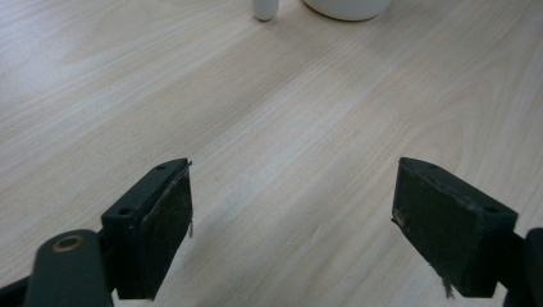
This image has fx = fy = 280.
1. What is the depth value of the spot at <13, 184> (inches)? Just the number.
4.7
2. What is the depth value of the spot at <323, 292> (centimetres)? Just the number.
11.0
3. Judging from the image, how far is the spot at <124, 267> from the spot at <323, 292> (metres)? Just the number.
0.077
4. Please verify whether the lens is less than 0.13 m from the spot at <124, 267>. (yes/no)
yes
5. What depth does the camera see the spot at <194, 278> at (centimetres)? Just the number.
10.9
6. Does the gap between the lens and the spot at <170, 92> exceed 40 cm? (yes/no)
no
